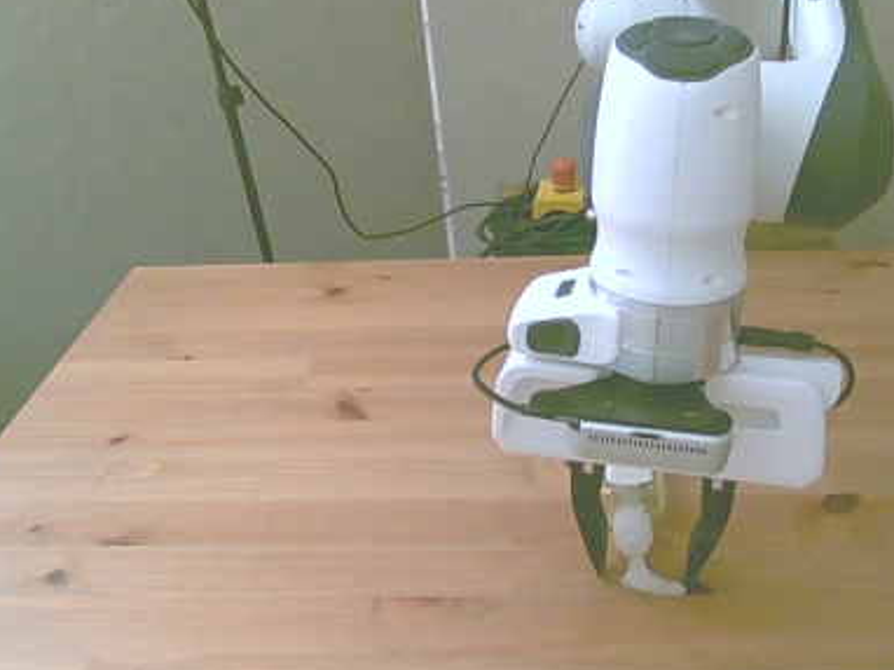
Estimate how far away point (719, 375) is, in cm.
51.8
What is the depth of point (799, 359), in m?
0.518
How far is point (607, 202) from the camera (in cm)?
47.1
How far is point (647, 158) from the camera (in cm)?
44.6
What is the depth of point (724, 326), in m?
0.494
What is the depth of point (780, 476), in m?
0.539
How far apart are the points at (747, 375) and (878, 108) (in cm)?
16.6
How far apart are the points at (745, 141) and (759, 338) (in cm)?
12.0
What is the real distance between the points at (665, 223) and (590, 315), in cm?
7.1
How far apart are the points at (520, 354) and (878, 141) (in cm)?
23.4
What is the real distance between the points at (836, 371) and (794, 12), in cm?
23.7
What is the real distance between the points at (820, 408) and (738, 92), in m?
0.186
